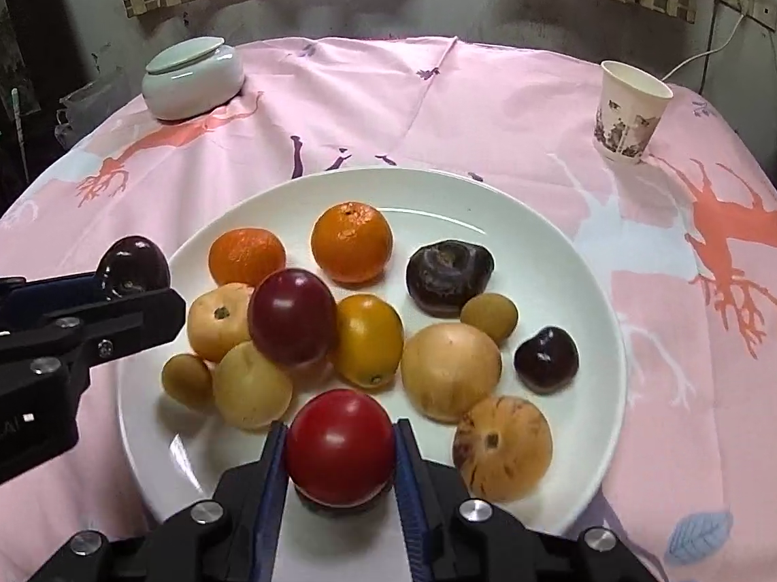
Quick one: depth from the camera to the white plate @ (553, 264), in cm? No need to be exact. Around 21 cm.
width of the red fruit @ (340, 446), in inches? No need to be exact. 1 in or so.
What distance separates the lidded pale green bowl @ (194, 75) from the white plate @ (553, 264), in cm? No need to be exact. roughly 45 cm
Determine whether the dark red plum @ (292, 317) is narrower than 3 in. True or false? true
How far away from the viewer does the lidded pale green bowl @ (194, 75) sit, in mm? Roughly 418 mm.
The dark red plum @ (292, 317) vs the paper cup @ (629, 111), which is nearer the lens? The dark red plum, I think.
